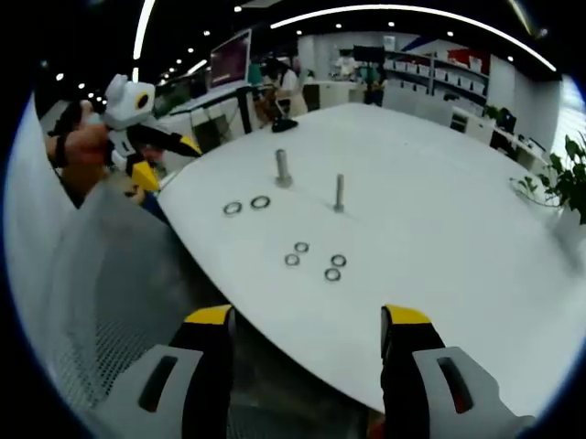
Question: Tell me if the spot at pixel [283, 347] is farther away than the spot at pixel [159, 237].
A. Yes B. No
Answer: B

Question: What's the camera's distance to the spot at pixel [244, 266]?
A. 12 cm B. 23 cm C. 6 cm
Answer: B

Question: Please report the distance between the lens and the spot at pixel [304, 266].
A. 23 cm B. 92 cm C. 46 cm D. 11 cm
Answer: A

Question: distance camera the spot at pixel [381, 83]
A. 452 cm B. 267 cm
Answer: B

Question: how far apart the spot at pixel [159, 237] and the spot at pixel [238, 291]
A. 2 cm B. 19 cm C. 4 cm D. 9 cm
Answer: B

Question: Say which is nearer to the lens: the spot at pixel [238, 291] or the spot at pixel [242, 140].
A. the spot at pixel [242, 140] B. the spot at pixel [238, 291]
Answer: B

